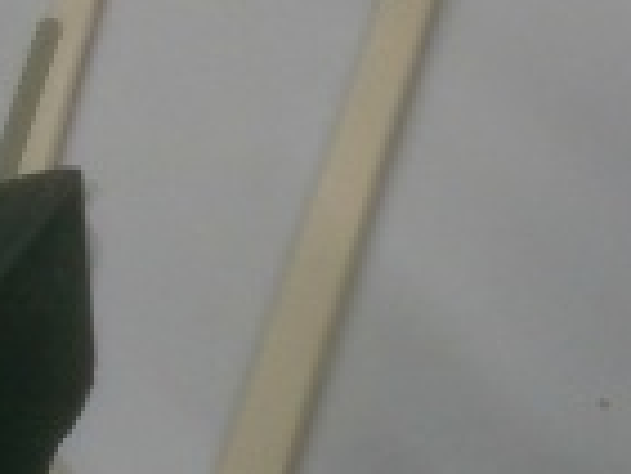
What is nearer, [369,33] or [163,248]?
[163,248]

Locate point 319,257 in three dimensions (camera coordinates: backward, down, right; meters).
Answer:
(-0.190, 0.004, 0.001)

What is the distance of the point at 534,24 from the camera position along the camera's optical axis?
0.22 meters

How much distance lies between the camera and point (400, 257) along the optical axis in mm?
190

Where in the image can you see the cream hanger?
(337, 190)

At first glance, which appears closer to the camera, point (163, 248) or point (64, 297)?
point (64, 297)

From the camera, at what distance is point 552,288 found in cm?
18.6

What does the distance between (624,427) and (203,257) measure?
84mm

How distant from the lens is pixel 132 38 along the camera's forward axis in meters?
0.22

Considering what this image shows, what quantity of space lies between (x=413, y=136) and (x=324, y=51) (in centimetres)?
3.0

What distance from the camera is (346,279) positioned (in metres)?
0.19

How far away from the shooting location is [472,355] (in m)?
0.18

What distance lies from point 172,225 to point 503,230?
0.217ft

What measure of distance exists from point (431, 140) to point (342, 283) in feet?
0.12

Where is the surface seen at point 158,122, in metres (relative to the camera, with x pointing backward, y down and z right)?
(-0.209, -0.025, -0.034)

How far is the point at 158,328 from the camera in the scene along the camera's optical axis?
0.611 feet

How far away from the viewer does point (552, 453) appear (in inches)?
6.72

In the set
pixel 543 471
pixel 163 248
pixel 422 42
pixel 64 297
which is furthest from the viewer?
pixel 422 42
